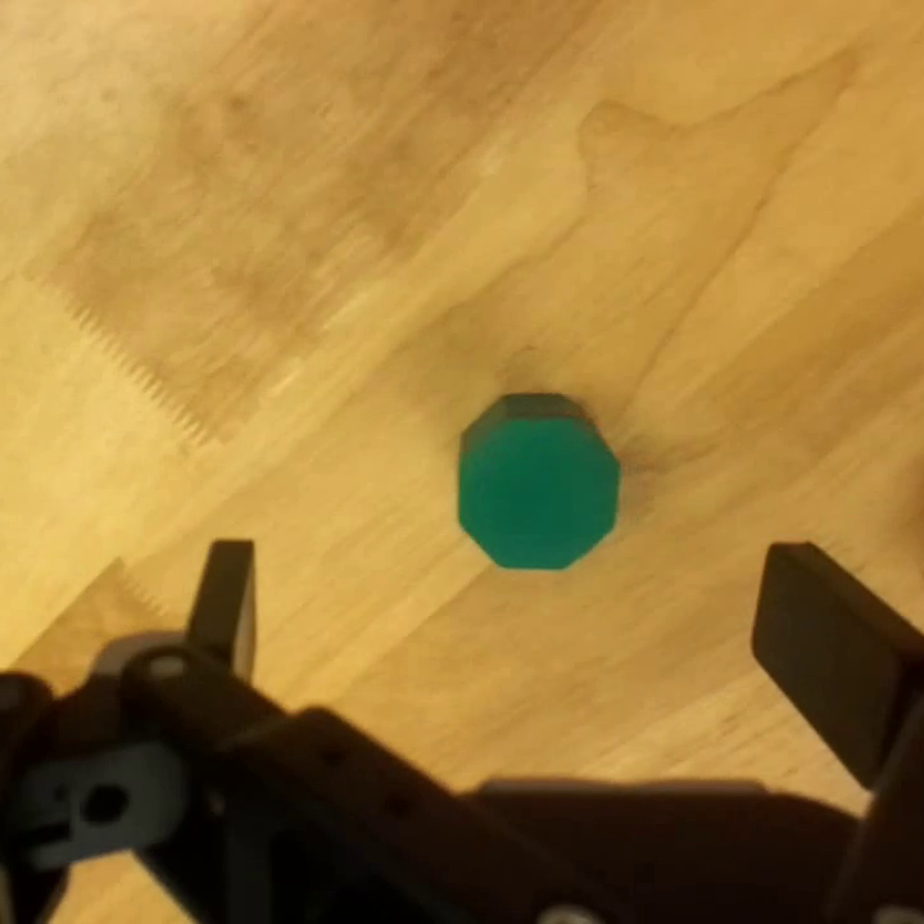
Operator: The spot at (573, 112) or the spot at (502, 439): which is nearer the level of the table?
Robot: spot at (573, 112)
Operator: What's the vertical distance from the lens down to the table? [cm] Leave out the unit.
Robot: 25.7
